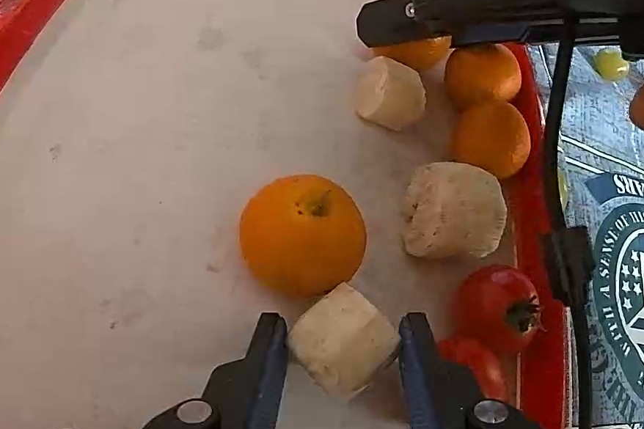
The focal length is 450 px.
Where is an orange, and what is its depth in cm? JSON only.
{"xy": [300, 229], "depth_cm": 11.6}
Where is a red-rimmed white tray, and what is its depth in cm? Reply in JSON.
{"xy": [23, 290], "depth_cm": 10.5}
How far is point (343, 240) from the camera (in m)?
0.119
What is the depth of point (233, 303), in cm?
12.9
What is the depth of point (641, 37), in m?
0.094
